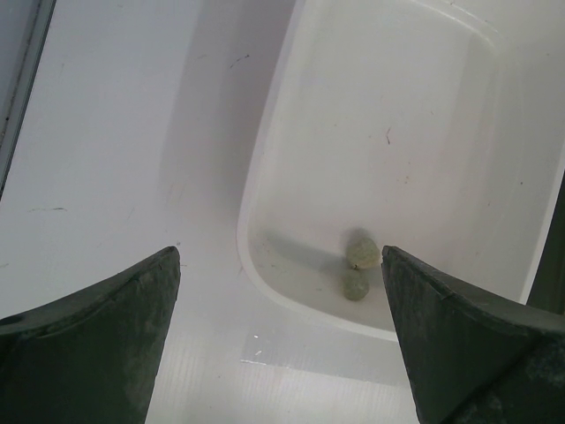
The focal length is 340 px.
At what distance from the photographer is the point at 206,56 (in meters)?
0.333

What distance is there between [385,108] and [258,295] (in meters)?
0.236

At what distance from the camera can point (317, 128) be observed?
0.352 m

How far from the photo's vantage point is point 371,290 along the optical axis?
0.357m

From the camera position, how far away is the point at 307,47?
348 millimetres

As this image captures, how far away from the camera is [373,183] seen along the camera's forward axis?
363 mm

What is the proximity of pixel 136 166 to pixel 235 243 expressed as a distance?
0.389ft

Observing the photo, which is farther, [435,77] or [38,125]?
[435,77]

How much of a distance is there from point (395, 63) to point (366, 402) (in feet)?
1.200

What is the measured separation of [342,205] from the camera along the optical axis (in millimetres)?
358

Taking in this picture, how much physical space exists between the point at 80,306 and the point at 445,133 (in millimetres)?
385

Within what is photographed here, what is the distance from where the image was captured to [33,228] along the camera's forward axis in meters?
0.309

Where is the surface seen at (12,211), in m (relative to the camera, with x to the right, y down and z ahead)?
(-0.245, -0.001, 0.306)

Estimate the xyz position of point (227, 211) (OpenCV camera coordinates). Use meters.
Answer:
(-0.057, -0.001, 0.338)

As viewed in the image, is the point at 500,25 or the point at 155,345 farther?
the point at 500,25

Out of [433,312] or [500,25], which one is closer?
[433,312]

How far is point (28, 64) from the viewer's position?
0.311 metres
